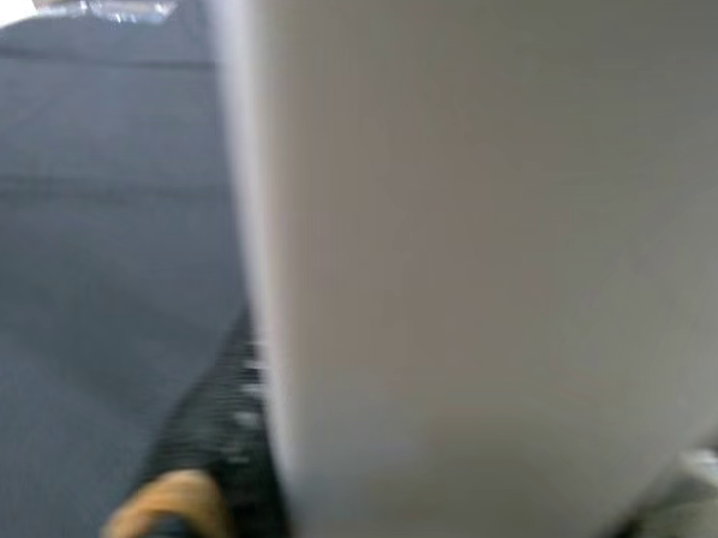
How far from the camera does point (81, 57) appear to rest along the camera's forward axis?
1.293ft

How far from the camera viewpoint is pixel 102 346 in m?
0.185

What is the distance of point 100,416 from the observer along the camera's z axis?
0.538 feet

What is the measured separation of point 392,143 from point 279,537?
0.049 metres

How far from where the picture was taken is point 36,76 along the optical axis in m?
0.365

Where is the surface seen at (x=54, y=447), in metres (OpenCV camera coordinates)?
(-0.097, 0.057, 0.156)

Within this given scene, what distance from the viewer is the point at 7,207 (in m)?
0.248

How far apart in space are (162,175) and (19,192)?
0.071 metres

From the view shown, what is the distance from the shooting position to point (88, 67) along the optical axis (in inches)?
14.92

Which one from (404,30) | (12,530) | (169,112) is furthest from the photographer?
(169,112)

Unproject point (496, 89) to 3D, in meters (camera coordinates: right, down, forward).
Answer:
(0.009, -0.012, 0.031)

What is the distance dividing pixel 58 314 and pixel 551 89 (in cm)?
21.4

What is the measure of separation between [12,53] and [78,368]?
0.349 meters

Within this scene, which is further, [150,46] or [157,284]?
[150,46]

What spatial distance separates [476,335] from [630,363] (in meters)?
0.015

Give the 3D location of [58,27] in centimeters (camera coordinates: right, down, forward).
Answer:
(-27.4, -22.0, 44.2)

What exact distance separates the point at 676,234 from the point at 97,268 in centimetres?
22.8

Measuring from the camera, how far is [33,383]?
0.173 metres

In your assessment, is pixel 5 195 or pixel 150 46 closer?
pixel 5 195

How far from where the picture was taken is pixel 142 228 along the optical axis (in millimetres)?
238

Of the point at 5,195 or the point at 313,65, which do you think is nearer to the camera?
the point at 313,65

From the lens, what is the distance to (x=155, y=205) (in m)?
0.252

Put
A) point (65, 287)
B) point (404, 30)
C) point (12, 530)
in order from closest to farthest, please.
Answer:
point (404, 30) < point (12, 530) < point (65, 287)
